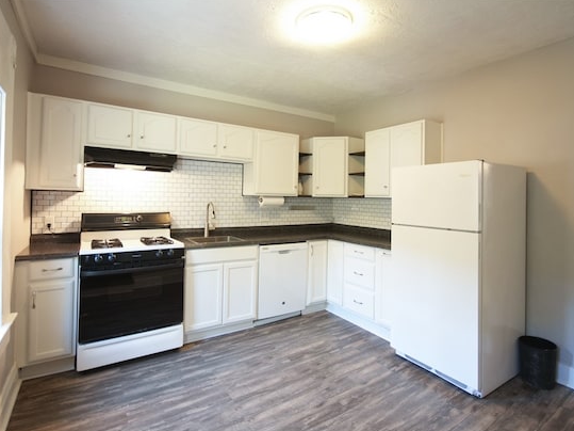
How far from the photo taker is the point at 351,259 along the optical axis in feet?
11.9

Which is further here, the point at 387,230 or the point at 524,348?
the point at 387,230

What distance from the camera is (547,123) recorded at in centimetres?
255

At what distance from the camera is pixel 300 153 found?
4250 millimetres

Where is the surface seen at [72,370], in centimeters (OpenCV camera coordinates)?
(-169, 122, 262)

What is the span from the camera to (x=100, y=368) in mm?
2648

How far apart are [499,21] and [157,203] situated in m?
3.30

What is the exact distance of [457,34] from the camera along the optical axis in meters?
2.39

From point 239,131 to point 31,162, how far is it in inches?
73.8

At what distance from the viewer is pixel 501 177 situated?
241 centimetres

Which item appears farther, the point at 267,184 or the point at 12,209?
the point at 267,184

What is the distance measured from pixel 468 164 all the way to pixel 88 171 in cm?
325

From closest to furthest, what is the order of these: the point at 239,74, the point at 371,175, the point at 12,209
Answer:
the point at 12,209
the point at 239,74
the point at 371,175

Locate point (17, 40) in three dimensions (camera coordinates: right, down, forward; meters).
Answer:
(-1.84, -1.20, 2.27)

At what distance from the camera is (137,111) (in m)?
3.08

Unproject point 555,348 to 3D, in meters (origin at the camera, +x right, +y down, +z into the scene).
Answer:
(2.02, 1.00, 2.44)

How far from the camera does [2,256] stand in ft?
6.32

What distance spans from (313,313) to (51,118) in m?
3.25

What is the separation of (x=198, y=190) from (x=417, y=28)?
8.54ft

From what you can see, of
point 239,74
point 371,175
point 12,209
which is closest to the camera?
point 12,209

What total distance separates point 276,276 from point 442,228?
181cm

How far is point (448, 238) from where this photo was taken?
2439 mm
